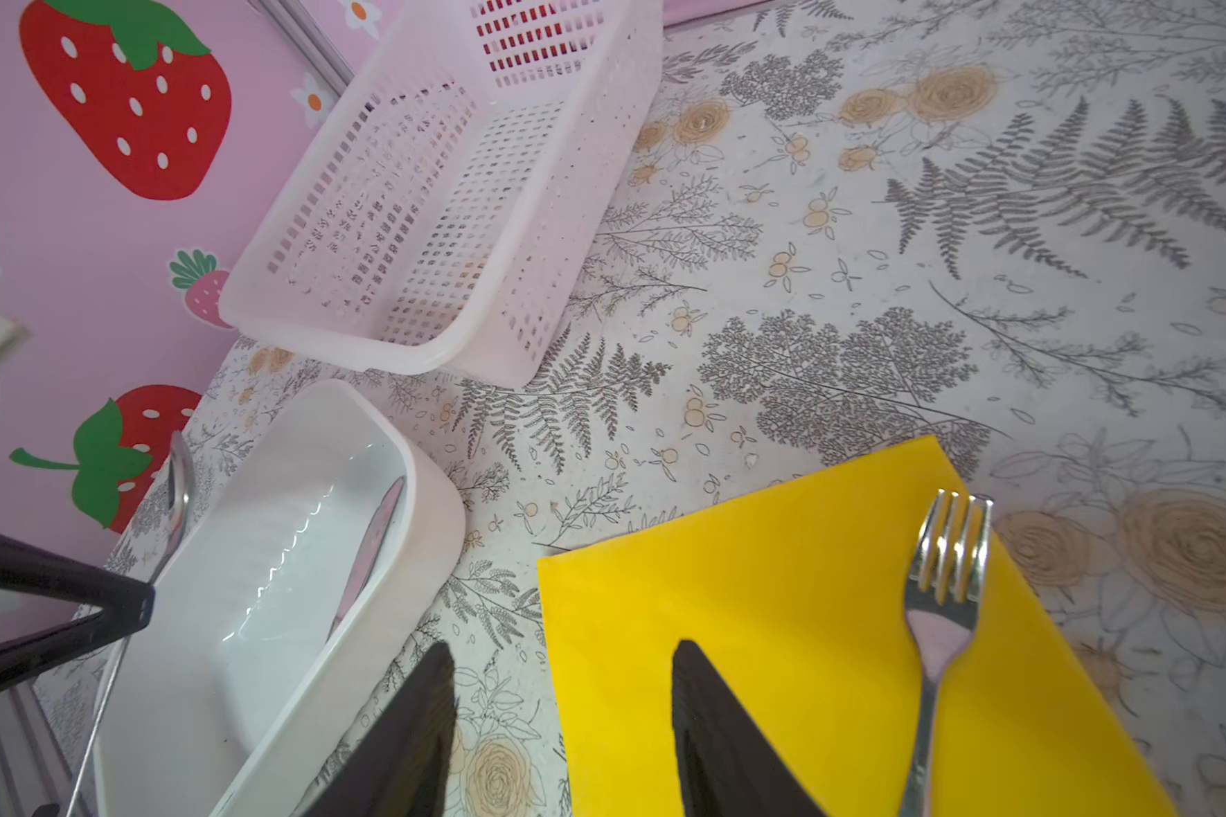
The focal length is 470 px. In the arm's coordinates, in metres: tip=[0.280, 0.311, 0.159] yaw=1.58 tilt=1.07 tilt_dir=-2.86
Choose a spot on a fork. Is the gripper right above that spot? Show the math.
Fork: pixel (941, 611)
Going straight down, the gripper lands at: (701, 685)
Offset right in the picture ≈ 0.096 m
Offset up in the picture ≈ 0.021 m
Picture right, in the arm's axes = (cos(yaw), sin(yaw)) = (cos(1.58), sin(1.58)) = (-0.009, 1.000)
Picture up, in the arm's axes = (-sin(yaw), cos(yaw)) = (-1.000, -0.009)
Move = offset right * picture right + offset up * picture up = 0.096 * (-0.009, 1.000) + 0.021 * (-1.000, -0.009) = (-0.022, 0.096) m
New position = tip + move = (0.280, 0.311) + (-0.022, 0.096) = (0.258, 0.407) m
Length of the move = sqrt((-0.022)^2 + 0.096^2) = 0.098 m
Lined up (within 0.02 m)? 0.098 >= 0.02, so no
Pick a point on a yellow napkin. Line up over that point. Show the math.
Yellow napkin: pixel (768, 611)
Going straight down, the gripper lands at: (701, 685)
Offset right in the picture ≈ 0.034 m
Offset up in the picture ≈ 0.026 m
Picture right, in the arm's axes = (cos(yaw), sin(yaw)) = (cos(1.58), sin(1.58)) = (-0.009, 1.000)
Picture up, in the arm's axes = (-sin(yaw), cos(yaw)) = (-1.000, -0.009)
Move = offset right * picture right + offset up * picture up = 0.034 * (-0.009, 1.000) + 0.026 * (-1.000, -0.009) = (-0.026, 0.034) m
New position = tip + move = (0.280, 0.311) + (-0.026, 0.034) = (0.254, 0.345) m
Length of the move = sqrt((-0.026)^2 + 0.034^2) = 0.043 m
Lined up before moving (within 0.02 m)? 0.043 >= 0.02, so no
